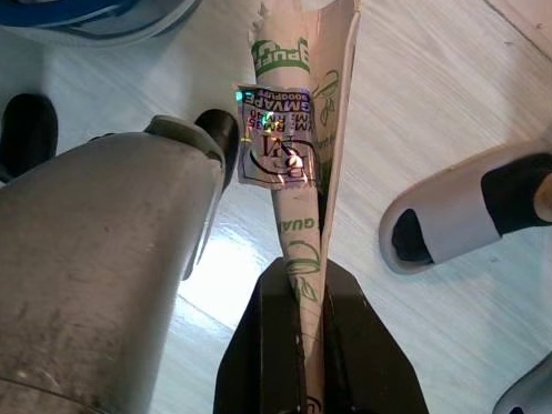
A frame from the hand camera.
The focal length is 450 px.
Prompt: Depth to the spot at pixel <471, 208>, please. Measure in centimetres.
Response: About 55.6 centimetres.

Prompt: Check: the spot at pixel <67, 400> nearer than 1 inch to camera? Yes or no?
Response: no

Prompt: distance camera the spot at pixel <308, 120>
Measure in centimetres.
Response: Close to 9.5 centimetres.

